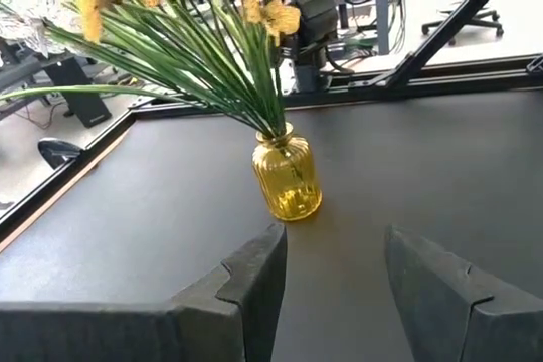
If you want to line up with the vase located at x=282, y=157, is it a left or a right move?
Left, that's it.
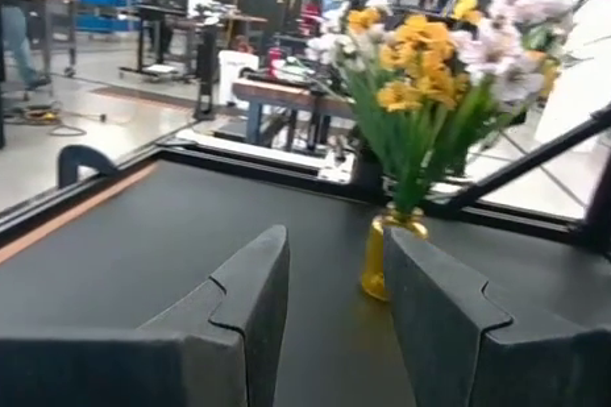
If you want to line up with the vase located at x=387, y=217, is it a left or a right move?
Right, that's it.
